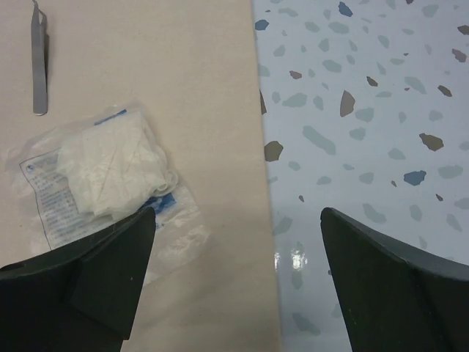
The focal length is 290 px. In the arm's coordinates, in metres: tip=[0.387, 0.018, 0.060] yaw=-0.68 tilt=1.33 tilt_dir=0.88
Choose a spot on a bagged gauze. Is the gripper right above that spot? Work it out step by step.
Bagged gauze: at (113, 164)
Spot straight below the gripper: (236, 237)
Error right in the picture ≈ -0.083 m
Error up in the picture ≈ 0.044 m
Picture right, in the arm's axes = (cos(yaw), sin(yaw)) = (cos(-0.68), sin(-0.68)) = (0.778, -0.629)
Picture up, in the arm's axes = (-sin(yaw), cos(yaw)) = (0.629, 0.778)
Move = error right × picture right + error up × picture up = -0.083 × (0.778, -0.629) + 0.044 × (0.629, 0.778) = (-0.037, 0.086) m
New position = tip + move = (0.387, 0.018) + (-0.037, 0.086) = (0.350, 0.104) m
Distance to move = √((-0.037)² + 0.086²) = 0.094 m
Lined up (within 0.02 m)? 0.094 ≥ 0.02, so no
